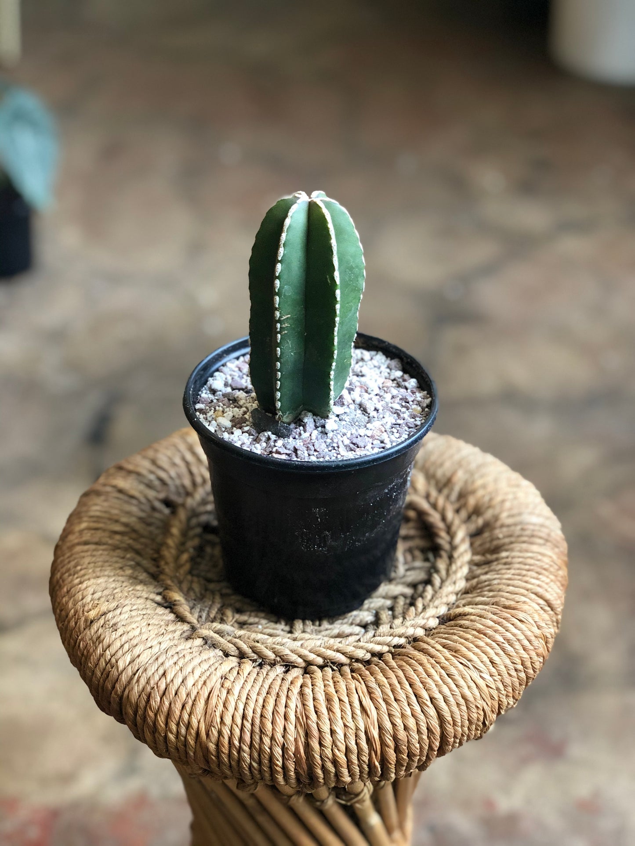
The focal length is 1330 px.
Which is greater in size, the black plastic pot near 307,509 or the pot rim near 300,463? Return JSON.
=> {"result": "black plastic pot"}
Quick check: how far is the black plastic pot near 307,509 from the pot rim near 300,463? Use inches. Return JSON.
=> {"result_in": 1.6}
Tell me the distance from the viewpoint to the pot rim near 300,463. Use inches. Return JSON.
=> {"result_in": 26.9}
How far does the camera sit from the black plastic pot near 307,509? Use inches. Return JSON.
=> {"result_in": 28.2}
